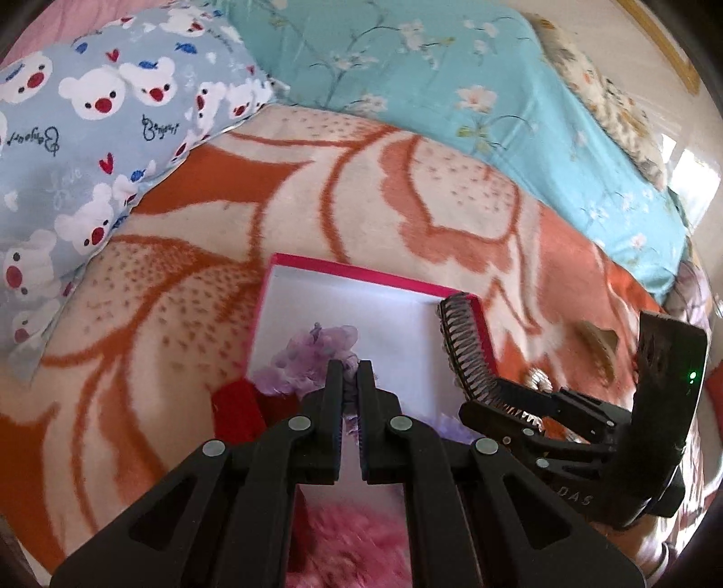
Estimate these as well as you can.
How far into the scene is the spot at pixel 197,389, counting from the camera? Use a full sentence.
The distance between the lens and the spot at pixel 197,389 is 171 millimetres.

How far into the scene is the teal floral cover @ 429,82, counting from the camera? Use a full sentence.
The distance between the lens and the teal floral cover @ 429,82 is 328 millimetres.

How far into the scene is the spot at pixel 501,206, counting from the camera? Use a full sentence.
The distance between the lens and the spot at pixel 501,206 is 393 millimetres.

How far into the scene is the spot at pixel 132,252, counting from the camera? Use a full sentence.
The distance between the lens and the spot at pixel 132,252 is 216 millimetres.

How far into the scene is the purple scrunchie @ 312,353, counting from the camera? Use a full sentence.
The distance between the lens and the purple scrunchie @ 312,353 is 137 millimetres.

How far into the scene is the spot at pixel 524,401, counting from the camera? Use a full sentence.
The distance between the lens and the spot at pixel 524,401 is 162 millimetres.

